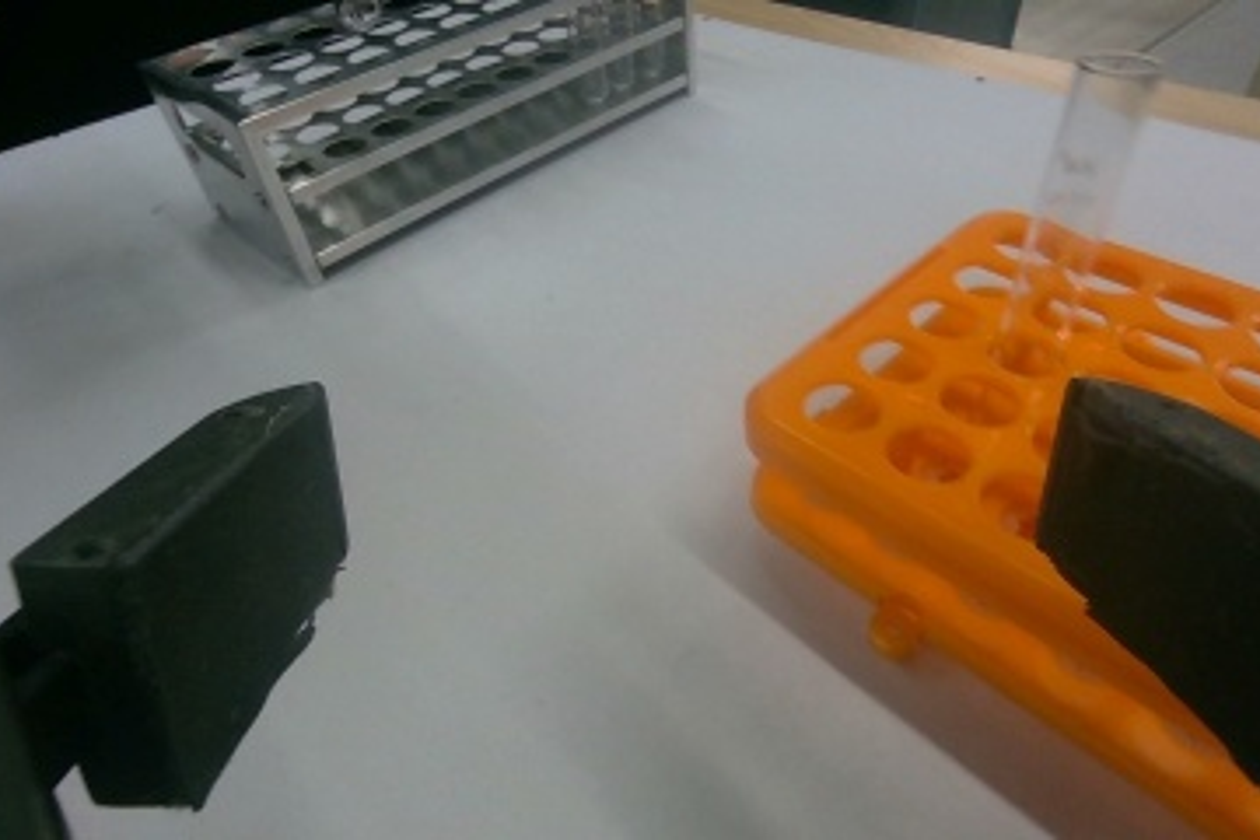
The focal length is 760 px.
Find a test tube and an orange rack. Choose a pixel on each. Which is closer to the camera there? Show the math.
Test tube: pixel (1118, 78), depth ≈ 14.7 cm
Orange rack: pixel (897, 428), depth ≈ 17.1 cm
Compare the depths: 14.7 < 17.1
Closer: test tube
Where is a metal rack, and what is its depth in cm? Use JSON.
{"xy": [344, 124], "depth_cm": 31.2}
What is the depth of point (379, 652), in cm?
19.7
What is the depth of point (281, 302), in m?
0.32
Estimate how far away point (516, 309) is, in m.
0.30
